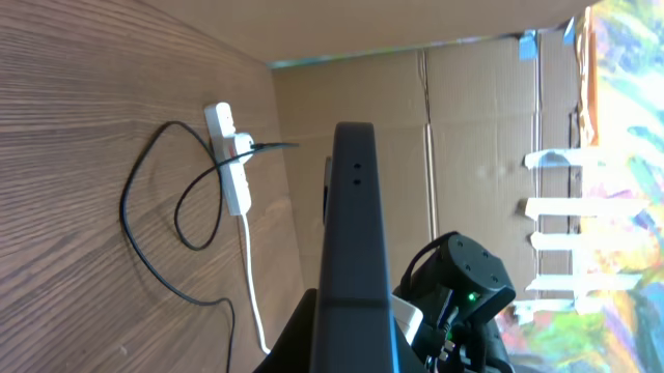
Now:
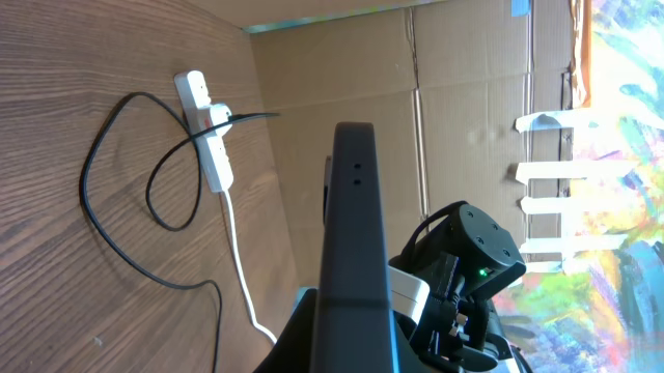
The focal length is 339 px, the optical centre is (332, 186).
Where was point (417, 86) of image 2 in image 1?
[428, 121]
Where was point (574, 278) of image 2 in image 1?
[587, 318]
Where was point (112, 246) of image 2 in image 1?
[143, 259]
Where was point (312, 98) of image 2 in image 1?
[328, 130]
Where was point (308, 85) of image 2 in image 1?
[324, 117]
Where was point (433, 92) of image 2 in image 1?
[444, 128]
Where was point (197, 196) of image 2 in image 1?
[217, 218]
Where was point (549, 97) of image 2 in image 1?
[557, 136]
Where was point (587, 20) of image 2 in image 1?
[593, 65]
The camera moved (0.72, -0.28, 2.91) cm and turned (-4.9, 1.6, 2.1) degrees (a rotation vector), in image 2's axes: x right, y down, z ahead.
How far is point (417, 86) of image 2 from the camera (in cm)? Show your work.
In image 1: (428, 121)
Lens distortion: small
With the camera's turn undone = (428, 121) rotated by (4.9, -1.6, -2.1) degrees = (417, 88)
Parallax in y = 88 - 86 = 2 px, too small to triangulate
Depth by eye ≈ 93.4 cm
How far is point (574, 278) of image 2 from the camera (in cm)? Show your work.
In image 1: (587, 318)
Lens distortion: small
With the camera's turn undone = (587, 318) rotated by (4.9, -1.6, -2.1) degrees = (570, 275)
Parallax in x = 570 - 574 = -4 px, too small to triangulate
Depth by eye ≈ 107.0 cm
